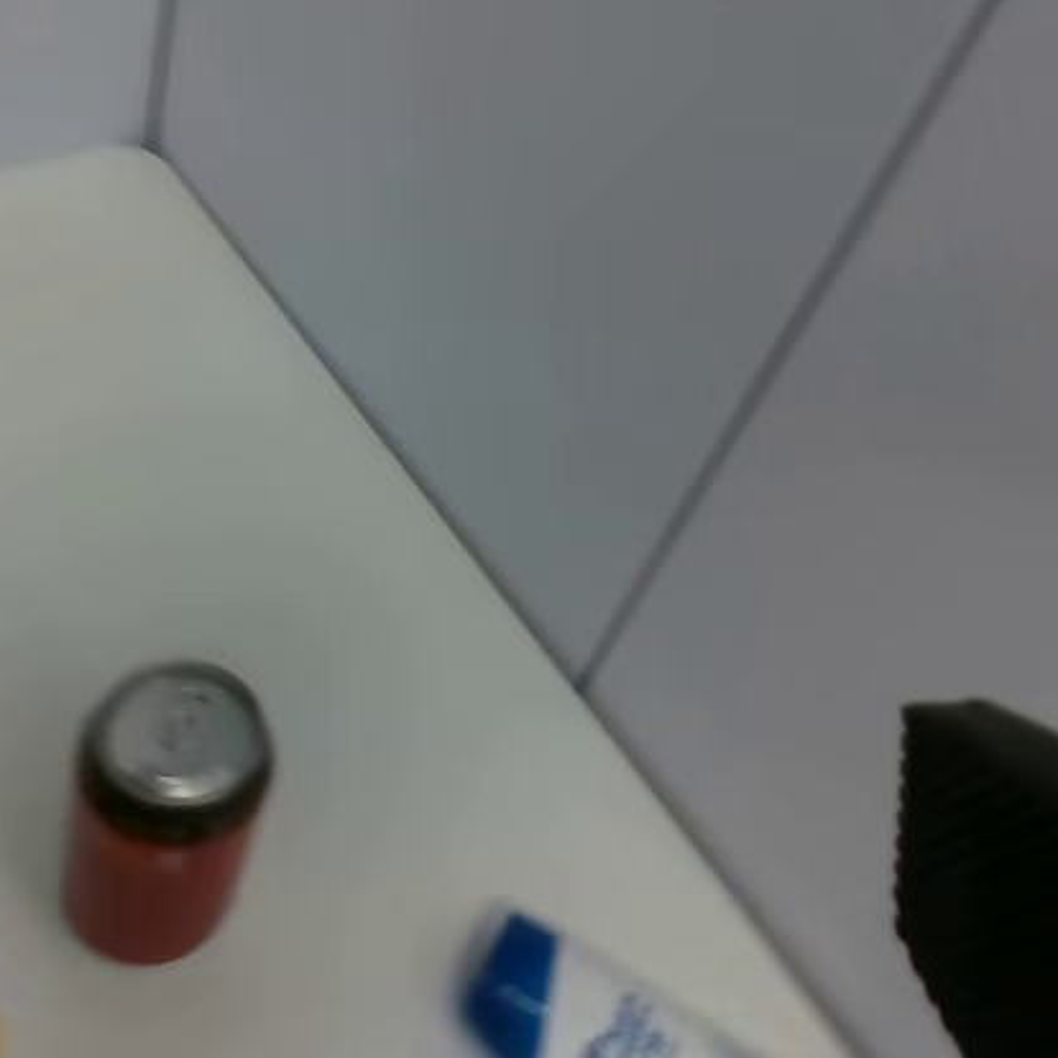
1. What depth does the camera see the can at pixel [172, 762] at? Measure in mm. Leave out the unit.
494
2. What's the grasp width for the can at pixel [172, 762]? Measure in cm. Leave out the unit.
6.1
